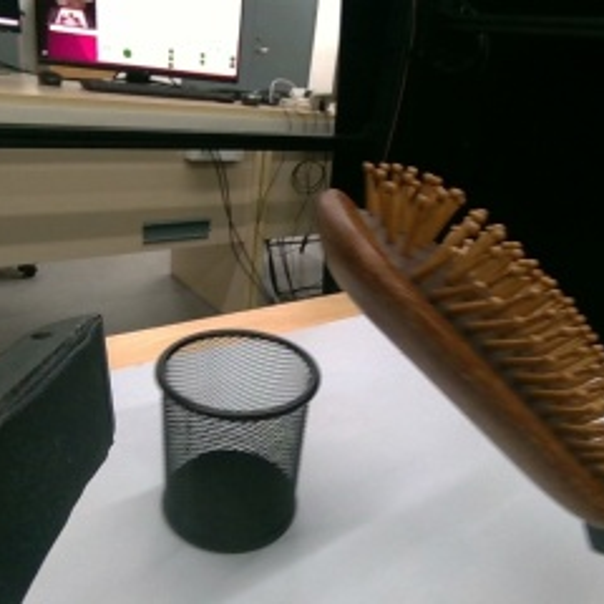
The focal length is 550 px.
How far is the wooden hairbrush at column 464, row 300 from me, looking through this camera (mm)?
139
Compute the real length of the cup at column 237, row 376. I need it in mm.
127
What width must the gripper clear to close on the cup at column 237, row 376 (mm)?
74
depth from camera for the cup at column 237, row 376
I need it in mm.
336
